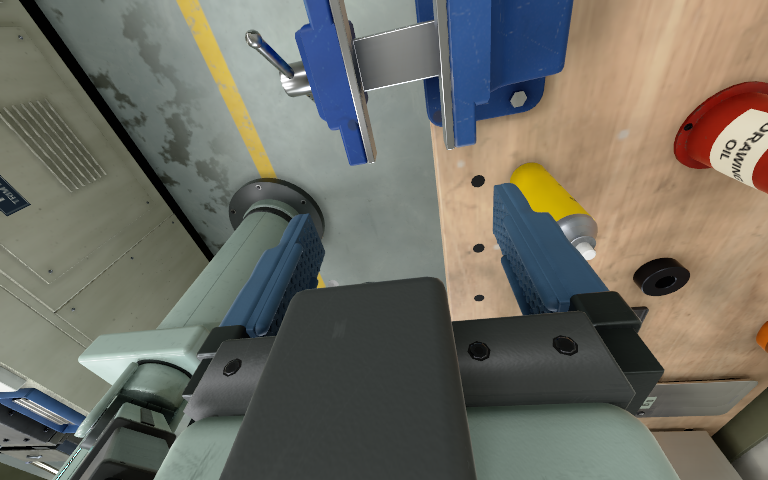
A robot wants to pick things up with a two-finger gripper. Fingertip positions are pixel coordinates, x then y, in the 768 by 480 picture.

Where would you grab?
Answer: [[629, 288], [686, 258]]

